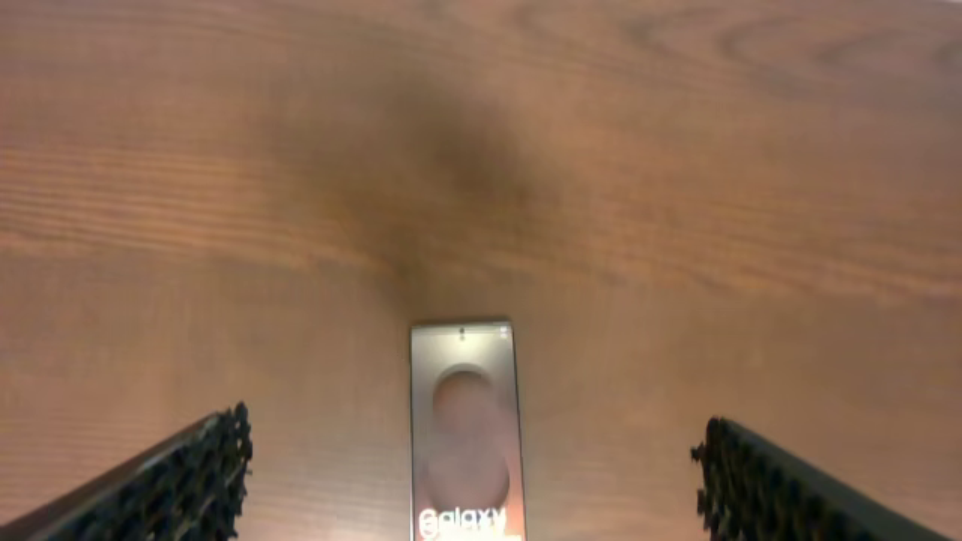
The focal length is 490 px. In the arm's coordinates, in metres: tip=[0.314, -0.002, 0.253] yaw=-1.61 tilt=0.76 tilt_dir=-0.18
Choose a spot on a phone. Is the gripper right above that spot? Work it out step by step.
Phone: pixel (466, 412)
Where the gripper would land: (433, 426)
Gap right in the image ≈ 0.024 m
Gap up in the image ≈ 0.009 m
Image right, in the arm's axes = (cos(yaw), sin(yaw)) = (cos(-1.61), sin(-1.61)) = (-0.039, -0.999)
Image up, in the arm's axes = (-sin(yaw), cos(yaw)) = (0.999, -0.039)
Move = gap right × image right + gap up × image up = 0.024 × (-0.039, -0.999) + 0.009 × (0.999, -0.039) = (0.008, -0.024) m
Goal = tip + move = (0.314, -0.002) + (0.008, -0.024) = (0.322, -0.026) m
Distance to move = √(0.008² + (-0.024)²) = 0.025 m
Lined up (within 0.02 m)? 0.025 ≥ 0.02, so no
